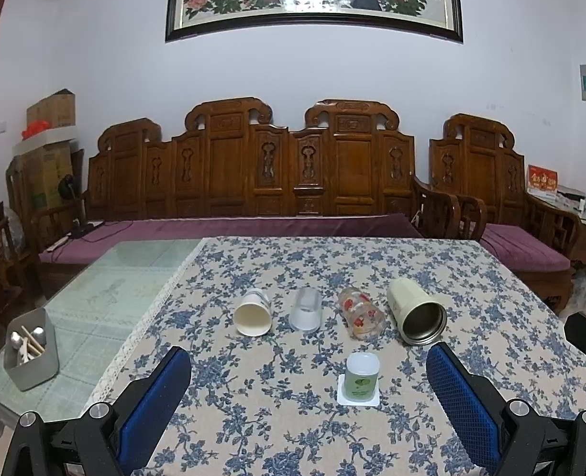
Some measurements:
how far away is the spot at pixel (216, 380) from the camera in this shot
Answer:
About 41.8 cm.
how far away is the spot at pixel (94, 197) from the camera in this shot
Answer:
About 170.5 cm.
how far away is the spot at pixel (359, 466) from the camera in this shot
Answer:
About 27.1 cm.
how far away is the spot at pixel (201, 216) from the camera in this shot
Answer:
About 166.4 cm.
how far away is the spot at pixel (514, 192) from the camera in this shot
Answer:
About 146.3 cm.
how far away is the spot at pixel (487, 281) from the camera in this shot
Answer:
About 67.3 cm.
